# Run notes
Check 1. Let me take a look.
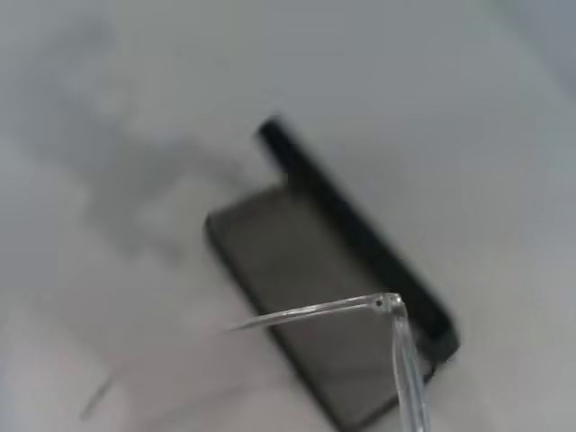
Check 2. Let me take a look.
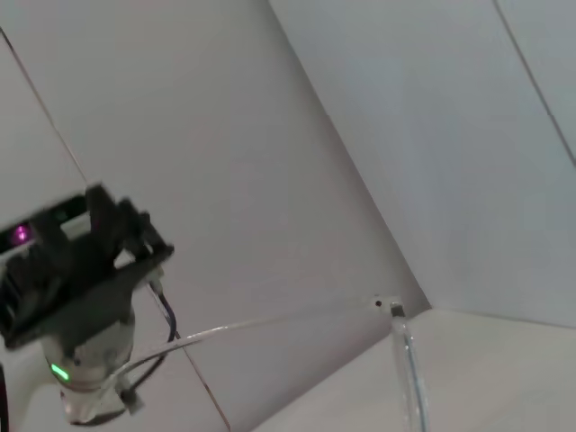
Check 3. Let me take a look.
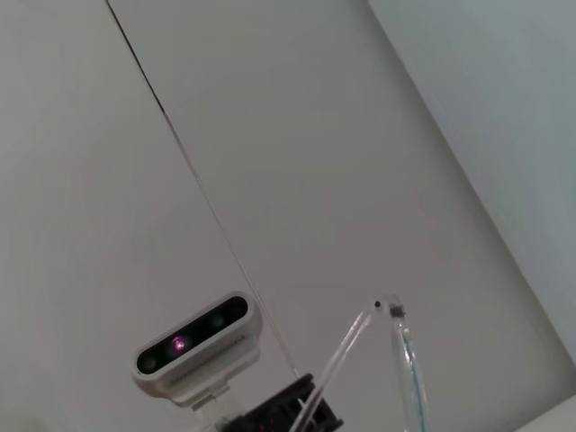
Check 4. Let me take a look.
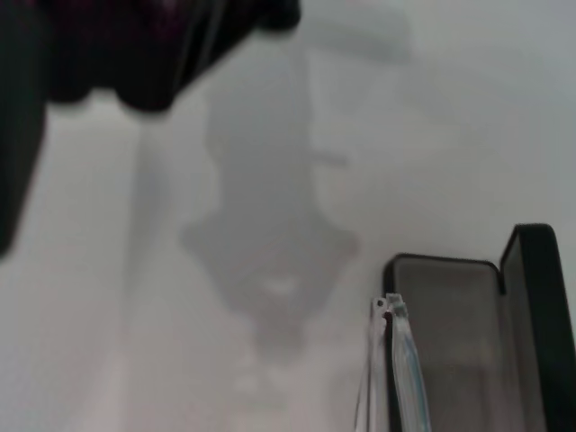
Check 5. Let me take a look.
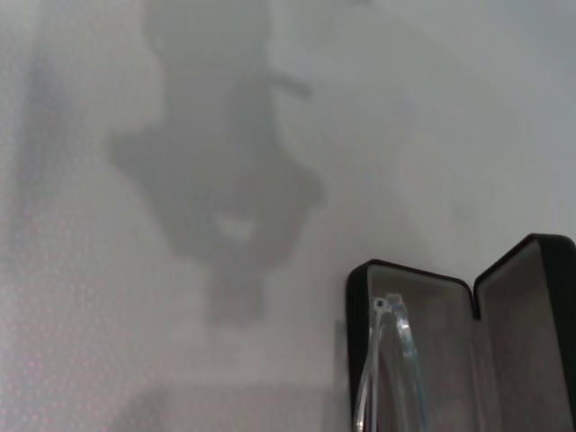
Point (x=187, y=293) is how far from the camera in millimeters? About 215 millimeters
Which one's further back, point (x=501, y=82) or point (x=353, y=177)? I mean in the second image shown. Point (x=353, y=177)
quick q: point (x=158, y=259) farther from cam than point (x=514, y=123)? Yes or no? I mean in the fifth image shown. No
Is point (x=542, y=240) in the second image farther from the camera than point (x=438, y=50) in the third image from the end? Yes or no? No
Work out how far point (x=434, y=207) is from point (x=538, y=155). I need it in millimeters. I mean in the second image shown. About 204 millimeters
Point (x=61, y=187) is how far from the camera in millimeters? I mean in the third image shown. About 755 millimeters
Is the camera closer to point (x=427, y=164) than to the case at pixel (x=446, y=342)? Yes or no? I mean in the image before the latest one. No
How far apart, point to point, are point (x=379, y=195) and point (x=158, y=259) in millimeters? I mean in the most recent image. About 126 millimeters
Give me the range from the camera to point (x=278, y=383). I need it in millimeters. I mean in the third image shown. About 773 millimeters
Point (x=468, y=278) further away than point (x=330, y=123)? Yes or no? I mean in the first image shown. No
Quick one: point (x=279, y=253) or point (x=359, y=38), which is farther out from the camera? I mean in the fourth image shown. Point (x=359, y=38)
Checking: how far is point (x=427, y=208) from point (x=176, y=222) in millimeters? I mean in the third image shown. About 368 millimeters
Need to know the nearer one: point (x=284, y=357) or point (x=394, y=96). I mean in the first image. Point (x=284, y=357)
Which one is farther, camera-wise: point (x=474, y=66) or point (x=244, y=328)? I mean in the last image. Point (x=474, y=66)
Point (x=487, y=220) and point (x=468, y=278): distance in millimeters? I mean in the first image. About 53 millimeters
